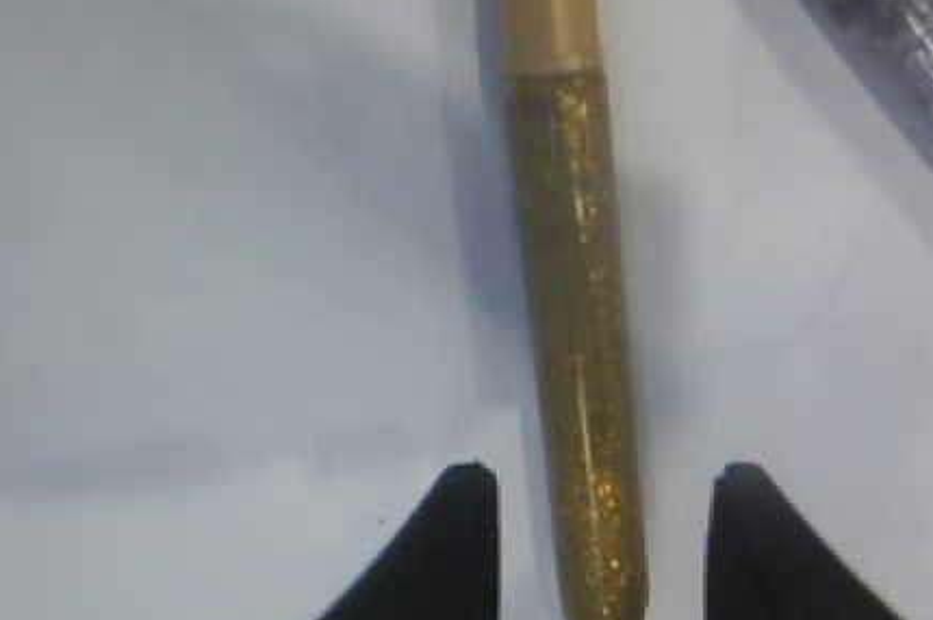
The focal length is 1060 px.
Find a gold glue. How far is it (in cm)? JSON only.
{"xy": [569, 254], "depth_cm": 14.9}
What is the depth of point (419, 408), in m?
0.159
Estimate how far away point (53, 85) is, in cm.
14.1
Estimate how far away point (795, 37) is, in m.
0.153
